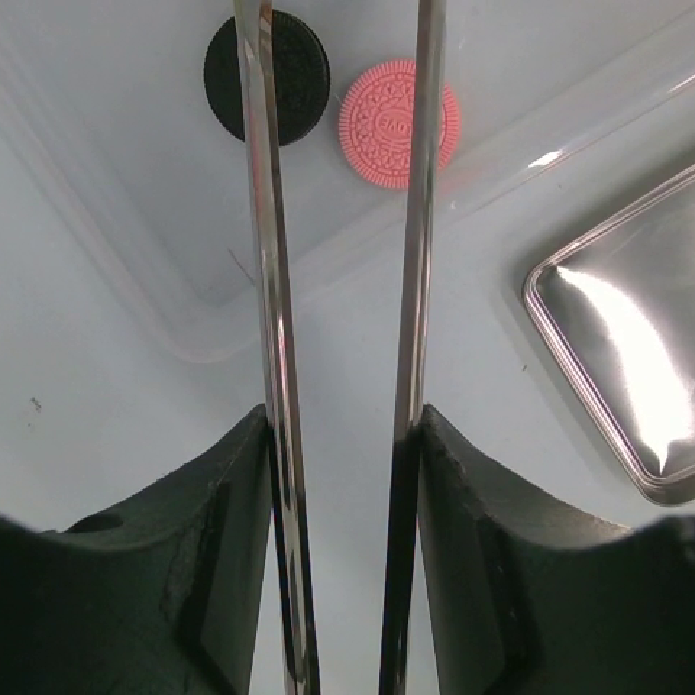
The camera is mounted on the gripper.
the round black sandwich cookie at <300, 80> offset from the jaw tips along pointing direction - 12 cm
the round black sandwich cookie at <300, 80> left-right relation to gripper - left
L/R of the round pink embossed cookie at <378, 122> w.r.t. gripper - right
fingertip plane to the round pink embossed cookie at <378, 122> - 11 cm
